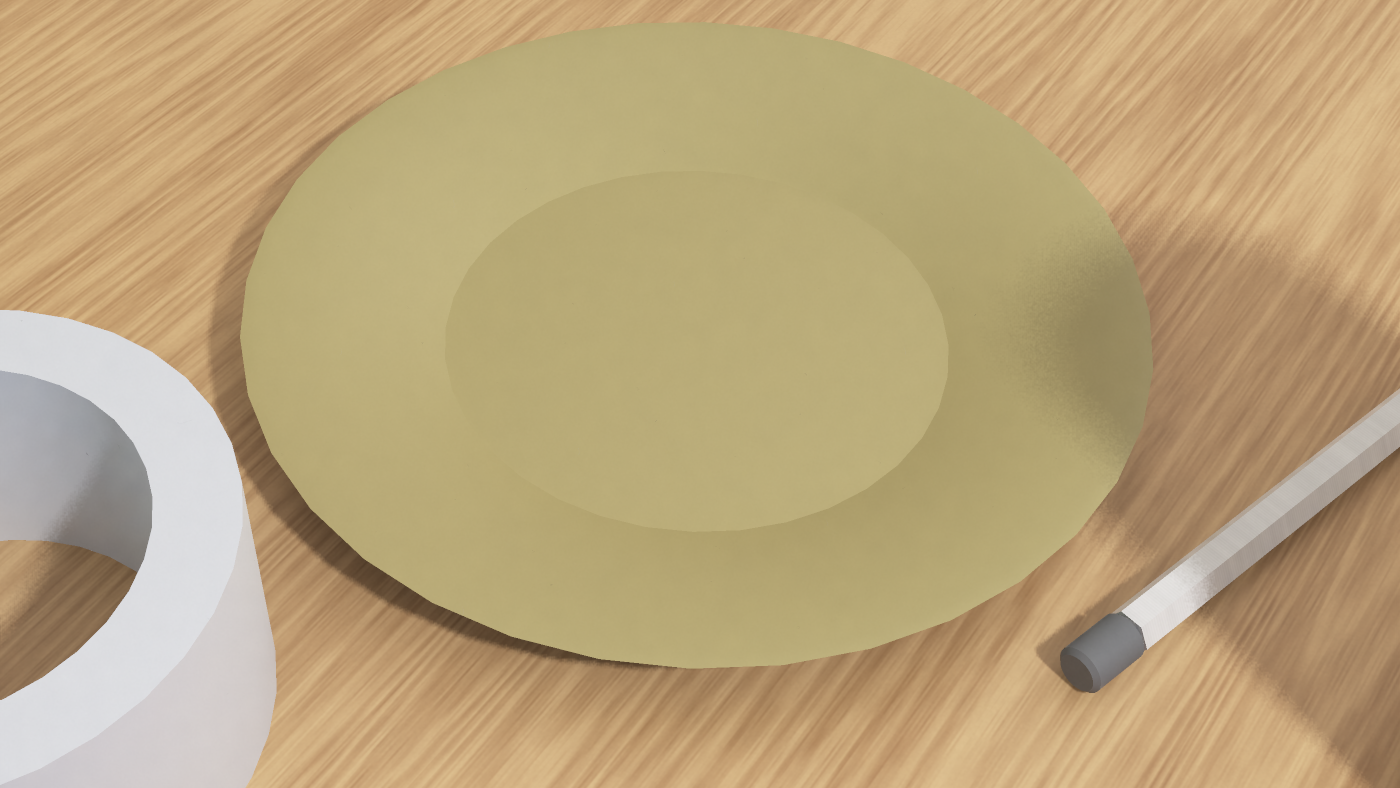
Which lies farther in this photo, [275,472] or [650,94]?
[650,94]

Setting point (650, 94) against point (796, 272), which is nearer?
point (796, 272)

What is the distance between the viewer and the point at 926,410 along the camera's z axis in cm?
42.1

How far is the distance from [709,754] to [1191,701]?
0.090m

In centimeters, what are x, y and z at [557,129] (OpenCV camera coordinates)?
(-3.3, -6.0, 46.8)

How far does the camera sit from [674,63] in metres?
0.481

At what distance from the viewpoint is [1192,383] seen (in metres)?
0.434

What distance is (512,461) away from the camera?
40.7 centimetres

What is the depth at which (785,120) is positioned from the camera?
0.473 metres

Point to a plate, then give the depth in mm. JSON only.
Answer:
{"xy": [696, 345], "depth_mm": 431}

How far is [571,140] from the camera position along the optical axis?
18.42 inches

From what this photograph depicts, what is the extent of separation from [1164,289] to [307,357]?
187 millimetres

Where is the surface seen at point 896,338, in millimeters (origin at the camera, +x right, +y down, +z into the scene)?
(42, -12, 435)

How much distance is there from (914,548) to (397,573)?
0.096 metres

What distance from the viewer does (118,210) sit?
0.459 metres

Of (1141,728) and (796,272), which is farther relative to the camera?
(796,272)

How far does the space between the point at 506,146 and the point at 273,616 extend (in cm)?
13.1

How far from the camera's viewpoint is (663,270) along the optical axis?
44.6 centimetres
